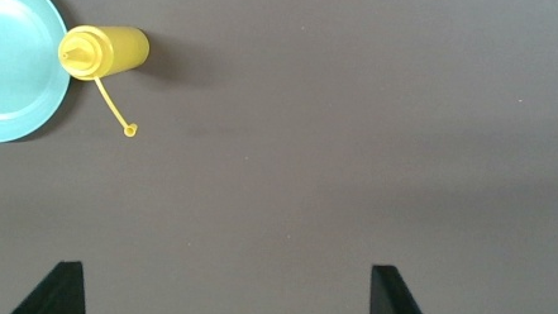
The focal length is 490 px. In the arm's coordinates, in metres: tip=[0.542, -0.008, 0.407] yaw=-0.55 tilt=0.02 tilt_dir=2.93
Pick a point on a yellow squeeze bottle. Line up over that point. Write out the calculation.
Yellow squeeze bottle: pixel (93, 53)
Where the gripper would land: (258, 105)
Gap right in the picture ≈ -0.135 m
Gap up in the picture ≈ 0.067 m
Picture right, in the arm's axes = (cos(yaw), sin(yaw)) = (cos(-0.55), sin(-0.55)) = (0.853, -0.523)
Picture up, in the arm's axes = (-sin(yaw), cos(yaw)) = (0.523, 0.853)
Move = gap right * picture right + gap up * picture up = -0.135 * (0.853, -0.523) + 0.067 * (0.523, 0.853) = (-0.080, 0.128) m
Target = tip + move = (0.542, -0.008) + (-0.080, 0.128) = (0.462, 0.120) m
Distance to move = sqrt((-0.080)^2 + 0.128^2) = 0.151 m
Lined up already (within 0.02 m)? 0.151 >= 0.02, so no
